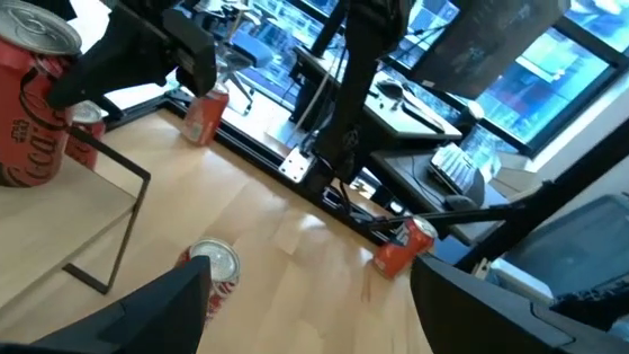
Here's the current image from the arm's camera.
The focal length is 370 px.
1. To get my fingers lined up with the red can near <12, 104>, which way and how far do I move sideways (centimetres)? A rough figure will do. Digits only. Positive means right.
-18
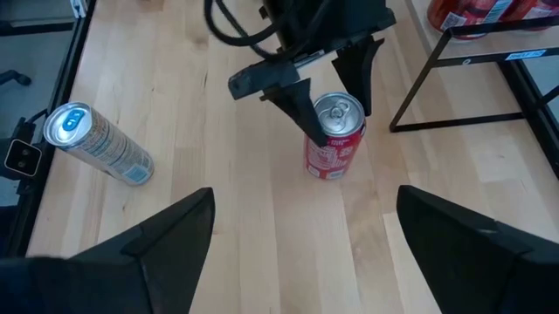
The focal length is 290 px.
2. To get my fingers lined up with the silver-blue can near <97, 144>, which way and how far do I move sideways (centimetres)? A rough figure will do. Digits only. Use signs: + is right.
-20
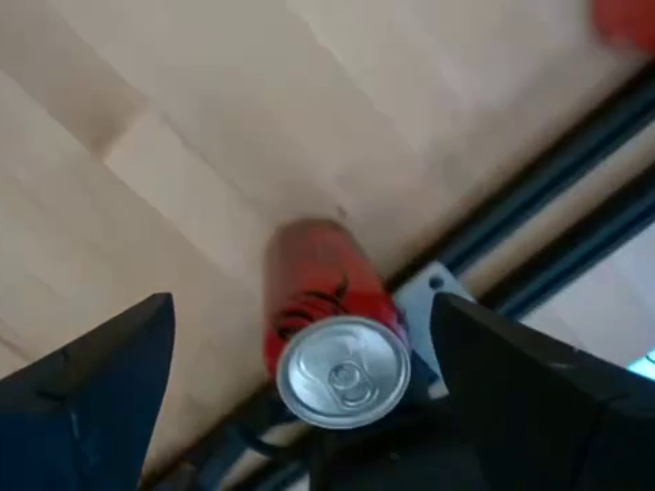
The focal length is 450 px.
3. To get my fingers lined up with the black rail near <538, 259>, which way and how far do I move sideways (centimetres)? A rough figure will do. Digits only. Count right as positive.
17
